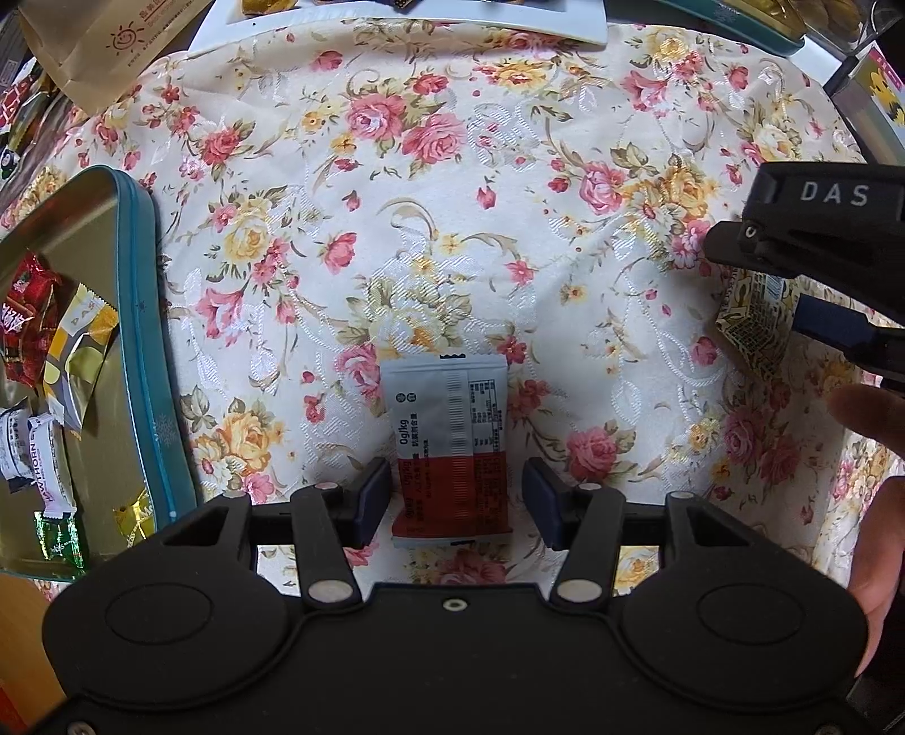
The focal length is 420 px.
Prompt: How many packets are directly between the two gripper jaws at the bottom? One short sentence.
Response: There is one packet between the jaws.

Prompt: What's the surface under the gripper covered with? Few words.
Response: A white cloth with a floral print

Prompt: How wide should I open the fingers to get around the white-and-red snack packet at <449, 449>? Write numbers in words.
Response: Forty millimetres

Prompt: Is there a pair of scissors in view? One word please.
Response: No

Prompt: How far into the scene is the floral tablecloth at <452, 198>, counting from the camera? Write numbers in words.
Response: One hundred sixty-nine millimetres

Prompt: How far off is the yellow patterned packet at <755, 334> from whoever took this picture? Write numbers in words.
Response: One hundred fifty millimetres

